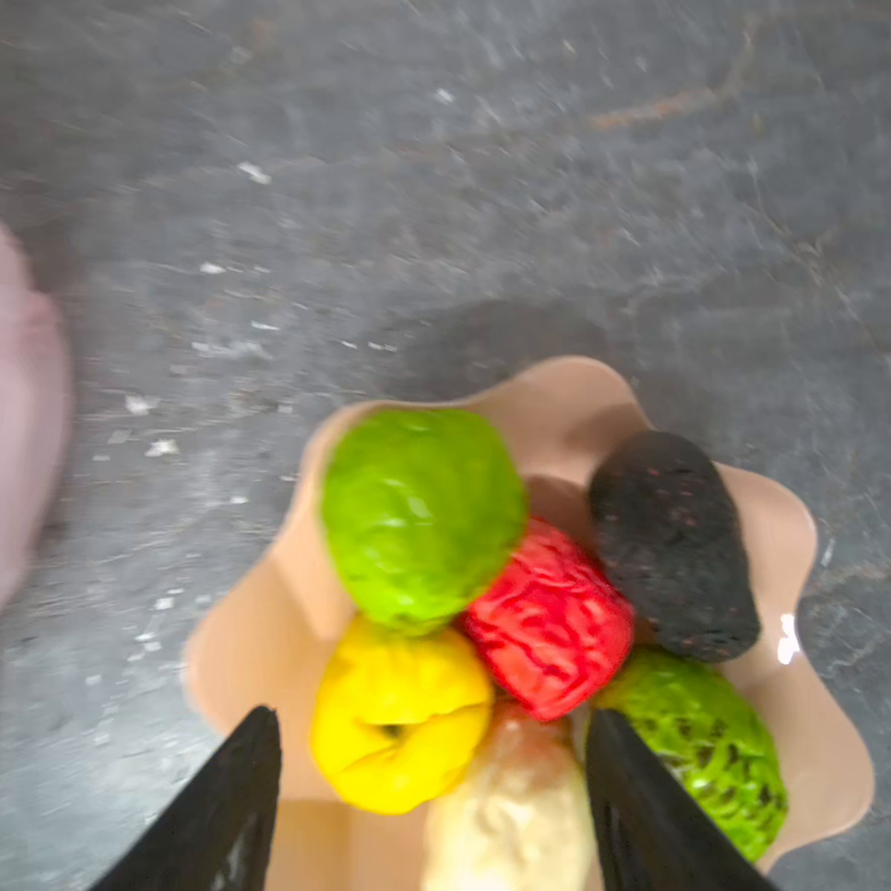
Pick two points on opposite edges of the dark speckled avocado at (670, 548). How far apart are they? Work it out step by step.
Real span ≈ 4.6 cm
Edge pixels: (603, 563), (740, 533)
Apparent span = √((740 - 603)² + (563 - 533)²) = 140 px
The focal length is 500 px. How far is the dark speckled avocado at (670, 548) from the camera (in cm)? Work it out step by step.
Depth = focal length × real span / apparent span = 500 × 4.6 / 140 = 16.4 cm
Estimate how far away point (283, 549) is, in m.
0.202
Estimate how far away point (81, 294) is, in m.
0.258
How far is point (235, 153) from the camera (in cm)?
26.5
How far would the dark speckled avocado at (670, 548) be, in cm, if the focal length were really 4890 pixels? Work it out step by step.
Depth = focal length × real span / apparent span = 4890 × 4.6 / 140 = 160.7 cm
